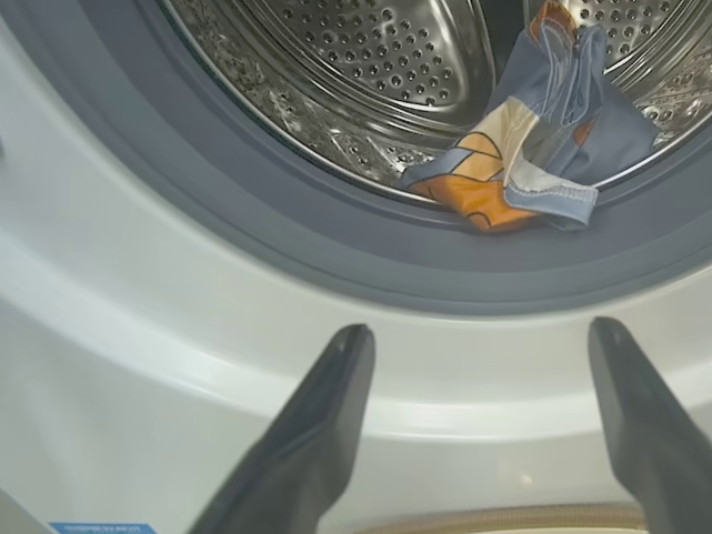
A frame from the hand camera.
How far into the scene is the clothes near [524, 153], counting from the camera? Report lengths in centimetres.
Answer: 26.9 cm
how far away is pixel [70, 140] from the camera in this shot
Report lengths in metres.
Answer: 0.219 m
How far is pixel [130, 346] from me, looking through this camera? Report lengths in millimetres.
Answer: 273 mm
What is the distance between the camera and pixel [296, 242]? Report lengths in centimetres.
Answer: 24.0 cm
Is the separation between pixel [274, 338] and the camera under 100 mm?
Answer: no
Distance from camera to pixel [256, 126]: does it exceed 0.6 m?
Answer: no
